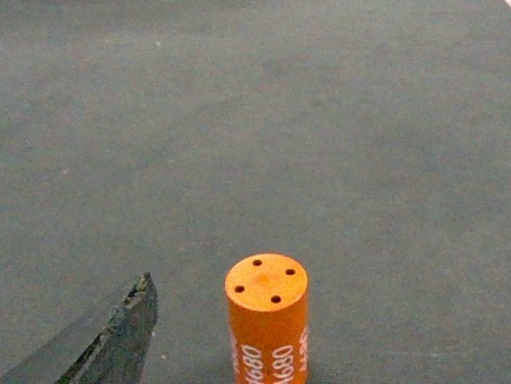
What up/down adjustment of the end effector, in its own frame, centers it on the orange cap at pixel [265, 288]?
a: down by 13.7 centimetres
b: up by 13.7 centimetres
a
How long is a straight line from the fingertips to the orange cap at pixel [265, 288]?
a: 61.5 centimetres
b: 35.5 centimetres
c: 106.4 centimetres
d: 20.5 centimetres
d
